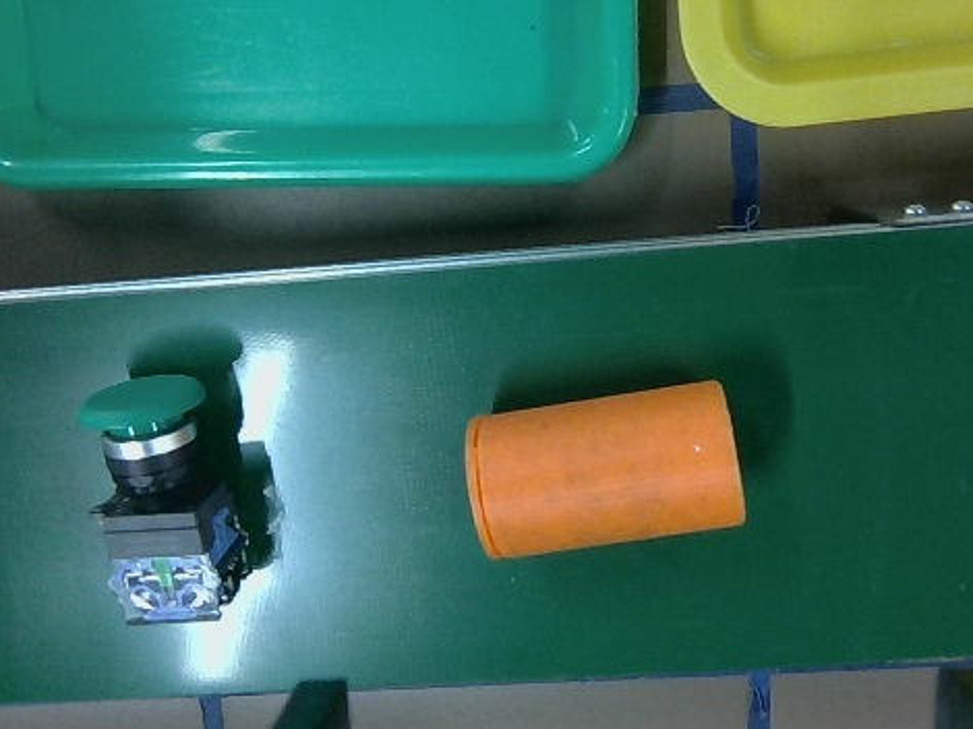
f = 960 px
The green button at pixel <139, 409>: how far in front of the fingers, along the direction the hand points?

Around 14.6 cm

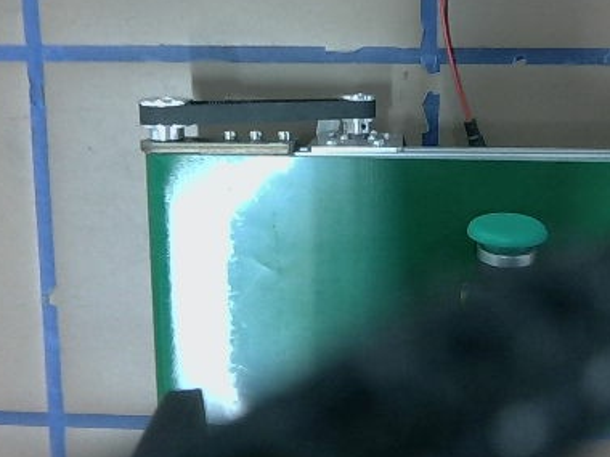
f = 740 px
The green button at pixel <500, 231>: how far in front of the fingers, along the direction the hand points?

Around 21.0 cm

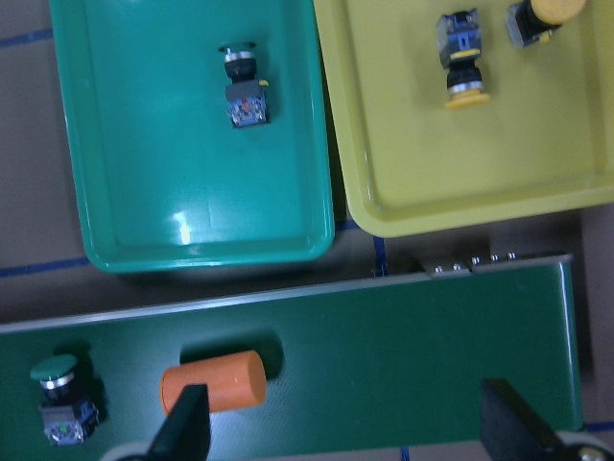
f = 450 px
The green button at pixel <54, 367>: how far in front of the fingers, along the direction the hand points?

Around 22.7 cm

